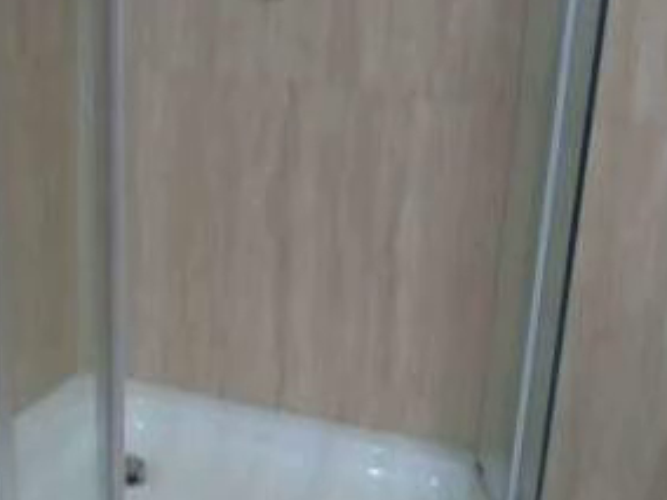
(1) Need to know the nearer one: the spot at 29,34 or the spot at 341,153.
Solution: The spot at 29,34 is closest.
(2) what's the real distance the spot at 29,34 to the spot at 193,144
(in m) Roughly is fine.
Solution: I get 0.8 metres.
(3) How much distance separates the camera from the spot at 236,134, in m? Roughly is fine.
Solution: About 1.4 metres.
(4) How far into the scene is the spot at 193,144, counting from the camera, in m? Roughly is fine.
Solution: Approximately 1.4 metres.
